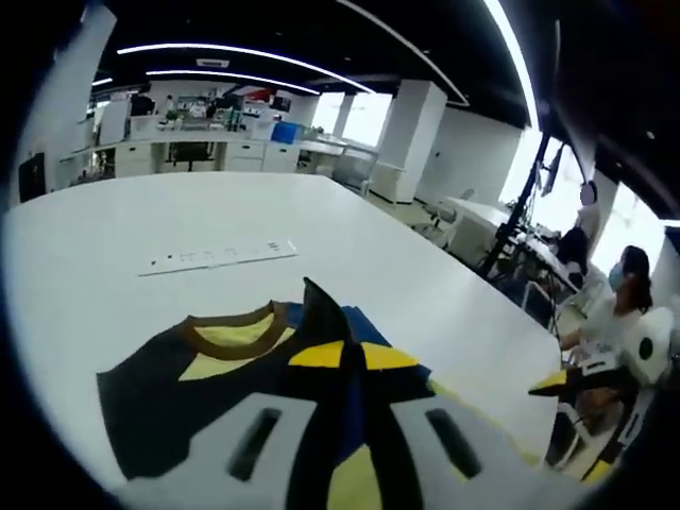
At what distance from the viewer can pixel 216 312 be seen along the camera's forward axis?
243 mm

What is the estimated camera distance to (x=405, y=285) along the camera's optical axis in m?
0.43

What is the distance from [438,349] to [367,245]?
0.980ft

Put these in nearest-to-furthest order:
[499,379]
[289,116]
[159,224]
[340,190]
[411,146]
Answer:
[499,379] → [159,224] → [340,190] → [411,146] → [289,116]

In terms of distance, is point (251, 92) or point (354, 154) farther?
point (251, 92)

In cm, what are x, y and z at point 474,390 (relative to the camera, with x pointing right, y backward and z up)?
(17.4, -23.6, -19.4)

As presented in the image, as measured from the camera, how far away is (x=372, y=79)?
428.2 centimetres

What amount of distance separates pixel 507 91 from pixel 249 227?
4.61 meters

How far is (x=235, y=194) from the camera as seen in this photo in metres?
0.58

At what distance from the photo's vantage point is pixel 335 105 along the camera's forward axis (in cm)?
586.7

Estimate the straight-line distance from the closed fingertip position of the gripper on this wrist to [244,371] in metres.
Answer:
0.14

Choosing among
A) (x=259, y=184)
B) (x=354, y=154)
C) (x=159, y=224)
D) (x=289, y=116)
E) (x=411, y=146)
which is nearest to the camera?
(x=159, y=224)

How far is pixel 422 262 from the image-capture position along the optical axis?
0.54 meters

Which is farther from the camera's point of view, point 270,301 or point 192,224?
point 192,224

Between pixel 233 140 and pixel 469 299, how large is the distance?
2181 millimetres

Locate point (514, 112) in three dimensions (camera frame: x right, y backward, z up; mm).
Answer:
(3304, -2935, 2810)

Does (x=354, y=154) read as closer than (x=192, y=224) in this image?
No

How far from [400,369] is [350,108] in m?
7.02

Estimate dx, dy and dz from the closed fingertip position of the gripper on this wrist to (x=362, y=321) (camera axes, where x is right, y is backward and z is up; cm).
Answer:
(2.0, -18.4, -4.8)

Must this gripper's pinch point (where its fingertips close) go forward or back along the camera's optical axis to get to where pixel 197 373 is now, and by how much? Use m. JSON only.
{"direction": "forward", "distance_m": 0.040}

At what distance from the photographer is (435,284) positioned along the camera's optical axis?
0.47 meters

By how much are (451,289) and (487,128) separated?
4.97 metres

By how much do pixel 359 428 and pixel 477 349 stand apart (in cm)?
25.4

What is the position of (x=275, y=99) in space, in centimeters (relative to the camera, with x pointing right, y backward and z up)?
(-161.8, -387.1, 331.1)

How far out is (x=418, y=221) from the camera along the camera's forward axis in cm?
370.3

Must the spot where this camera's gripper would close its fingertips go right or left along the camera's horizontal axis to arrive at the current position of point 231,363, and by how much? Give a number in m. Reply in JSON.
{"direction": "left", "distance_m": 0.123}

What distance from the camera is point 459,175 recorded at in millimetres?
4289
